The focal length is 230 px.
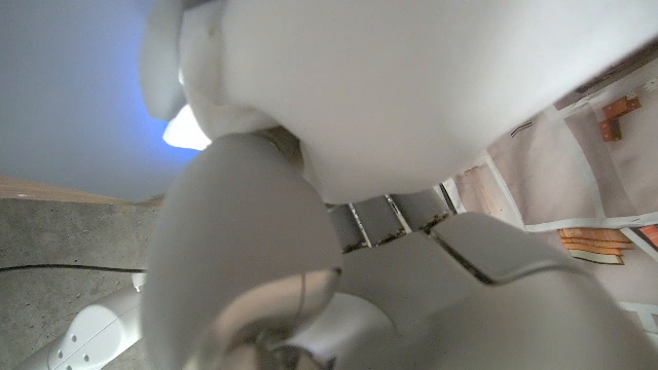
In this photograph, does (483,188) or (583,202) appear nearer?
(583,202)

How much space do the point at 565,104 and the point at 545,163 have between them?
118 millimetres

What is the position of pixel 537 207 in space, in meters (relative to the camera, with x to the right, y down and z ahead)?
(0.501, 0.034, 0.537)

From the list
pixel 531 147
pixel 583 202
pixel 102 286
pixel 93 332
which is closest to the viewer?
pixel 93 332

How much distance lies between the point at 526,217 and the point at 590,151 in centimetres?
20.3

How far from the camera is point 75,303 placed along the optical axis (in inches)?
21.77

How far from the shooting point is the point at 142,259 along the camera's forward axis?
610 millimetres

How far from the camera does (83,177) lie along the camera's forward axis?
0.571 feet

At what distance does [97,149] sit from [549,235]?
786mm

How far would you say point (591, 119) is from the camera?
1.302 feet

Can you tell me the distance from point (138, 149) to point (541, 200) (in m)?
0.73

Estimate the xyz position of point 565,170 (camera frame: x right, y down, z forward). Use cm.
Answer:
(48.5, -3.9, 45.9)

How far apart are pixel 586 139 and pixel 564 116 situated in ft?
0.17

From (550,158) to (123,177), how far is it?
2.318ft

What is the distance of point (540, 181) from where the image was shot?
51.1 centimetres

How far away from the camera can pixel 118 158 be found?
16.8 cm

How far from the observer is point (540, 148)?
1.601 ft

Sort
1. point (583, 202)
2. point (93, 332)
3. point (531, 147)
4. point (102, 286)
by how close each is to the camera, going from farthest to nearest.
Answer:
point (102, 286)
point (531, 147)
point (583, 202)
point (93, 332)

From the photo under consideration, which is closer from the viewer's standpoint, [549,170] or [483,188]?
[549,170]

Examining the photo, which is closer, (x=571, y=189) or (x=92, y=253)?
(x=571, y=189)

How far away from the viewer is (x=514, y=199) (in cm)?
58.5

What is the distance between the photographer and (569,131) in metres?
0.43

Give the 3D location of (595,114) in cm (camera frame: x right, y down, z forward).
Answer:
(46.2, -12.0, 38.9)
